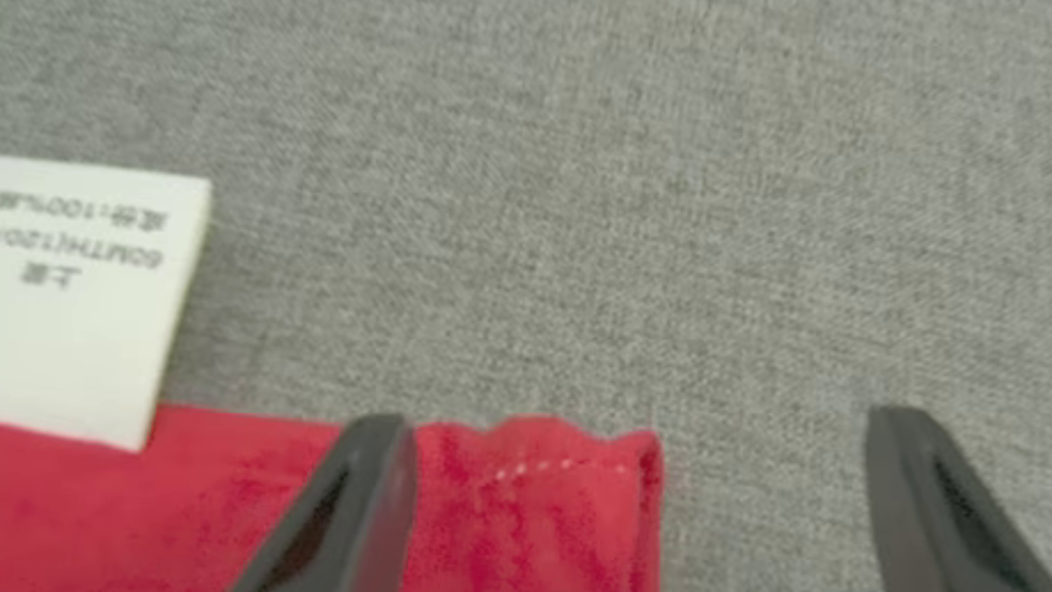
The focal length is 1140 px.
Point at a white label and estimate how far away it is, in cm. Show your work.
Position in the image: (46, 304)
Endpoints: (16, 428), (70, 163)
Apparent span = √((70 - 16)² + (428 - 163)²) = 270 px
Actual span ≈ 3.1 cm
Depth = focal length × actual span / apparent span = 1140 × 3.1 / 270 = 13.1 cm
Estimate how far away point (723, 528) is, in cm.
13.6
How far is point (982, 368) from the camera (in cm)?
15.3
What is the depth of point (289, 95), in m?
0.158
